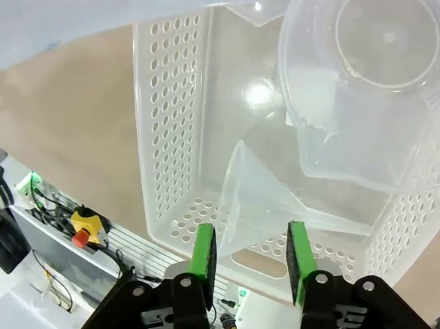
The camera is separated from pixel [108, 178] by 16 inches.
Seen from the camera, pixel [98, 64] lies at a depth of 12 inches.
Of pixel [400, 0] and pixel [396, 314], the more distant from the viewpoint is pixel [400, 0].
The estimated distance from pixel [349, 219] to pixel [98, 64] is 12 inches.
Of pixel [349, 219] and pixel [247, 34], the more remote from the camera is pixel [349, 219].
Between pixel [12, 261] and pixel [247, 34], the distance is 109 inches.
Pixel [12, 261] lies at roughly 82 inches from the camera.
